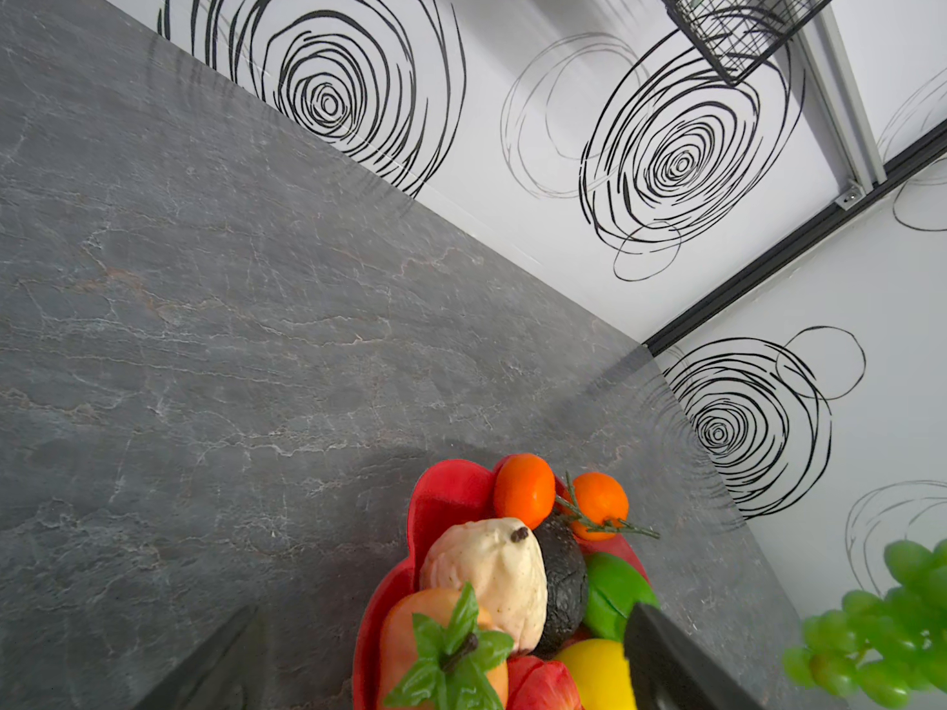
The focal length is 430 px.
Operator: To get the tool pointing straight at the lemon @ (593, 658), which way do I go and by how much?
A: left: 3.1 inches and down: 5.7 inches
B: right: 3.1 inches and down: 5.7 inches
C: left: 3.1 inches and up: 5.7 inches
D: right: 3.1 inches and up: 5.7 inches
Robot: B
Operator: How far off are the gripper fingertips from the red scalloped fruit bowl @ (451, 497)?
A: 6.2 inches
B: 12.9 inches
Robot: A
Operator: By how much should the gripper move forward to bring its tips level with the avocado @ (559, 549)?
A: 2.6 inches
B: 10.0 inches
C: 5.1 inches
Robot: C
Operator: How far to the left or right of where the gripper is pointing is the avocado @ (559, 549)?
A: left: 2.7 inches
B: right: 2.7 inches
Robot: B
